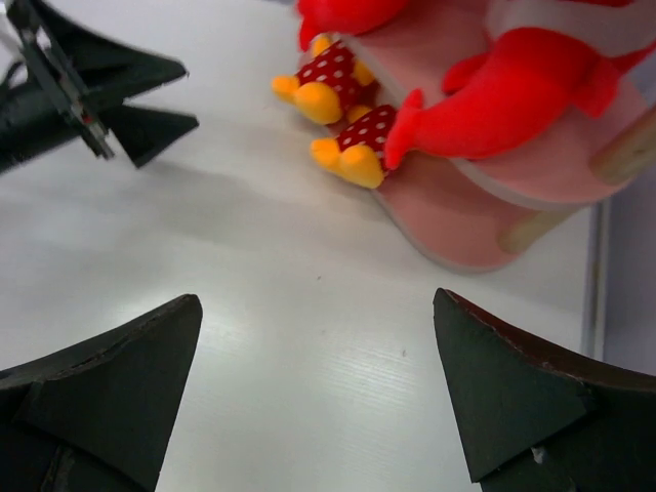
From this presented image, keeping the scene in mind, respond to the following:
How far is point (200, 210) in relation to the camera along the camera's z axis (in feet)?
1.61

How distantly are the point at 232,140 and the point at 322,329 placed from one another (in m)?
0.27

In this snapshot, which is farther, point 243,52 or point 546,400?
point 243,52

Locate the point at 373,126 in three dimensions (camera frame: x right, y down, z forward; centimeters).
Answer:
(4.7, -13.1, 43.2)

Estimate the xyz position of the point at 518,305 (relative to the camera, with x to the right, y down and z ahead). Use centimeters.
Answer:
(21.8, 6.6, 46.7)

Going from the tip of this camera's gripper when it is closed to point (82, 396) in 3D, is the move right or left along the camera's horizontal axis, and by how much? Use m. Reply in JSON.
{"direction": "left", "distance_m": 0.043}

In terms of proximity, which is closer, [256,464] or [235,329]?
[256,464]

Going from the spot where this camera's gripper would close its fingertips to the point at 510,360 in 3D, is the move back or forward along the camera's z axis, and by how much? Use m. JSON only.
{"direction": "back", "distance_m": 0.064}

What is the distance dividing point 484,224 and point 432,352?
0.522 feet

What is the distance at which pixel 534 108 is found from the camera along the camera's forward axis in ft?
0.85

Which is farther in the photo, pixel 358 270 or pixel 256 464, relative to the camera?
pixel 358 270

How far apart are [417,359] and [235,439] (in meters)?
0.21

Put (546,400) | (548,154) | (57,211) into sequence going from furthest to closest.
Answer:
(57,211)
(548,154)
(546,400)

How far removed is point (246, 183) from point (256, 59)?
20.1cm

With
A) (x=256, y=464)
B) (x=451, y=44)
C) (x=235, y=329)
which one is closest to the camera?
(x=451, y=44)

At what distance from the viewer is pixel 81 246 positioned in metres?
0.47

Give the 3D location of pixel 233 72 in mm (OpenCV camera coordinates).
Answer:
(-136, -248, 565)

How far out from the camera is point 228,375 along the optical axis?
16.79 inches

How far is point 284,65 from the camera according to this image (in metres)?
0.57

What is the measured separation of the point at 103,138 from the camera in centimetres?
33.4

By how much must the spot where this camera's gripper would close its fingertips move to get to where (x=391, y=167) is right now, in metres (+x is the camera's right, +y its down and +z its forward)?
(0.052, -0.081, 0.160)

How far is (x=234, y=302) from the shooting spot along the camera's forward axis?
45.3cm

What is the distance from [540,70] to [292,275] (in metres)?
0.31

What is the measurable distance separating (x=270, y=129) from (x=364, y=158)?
0.18 metres

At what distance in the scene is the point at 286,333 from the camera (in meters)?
0.45

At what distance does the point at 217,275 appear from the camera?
1.522 feet

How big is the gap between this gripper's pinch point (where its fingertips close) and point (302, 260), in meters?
0.33
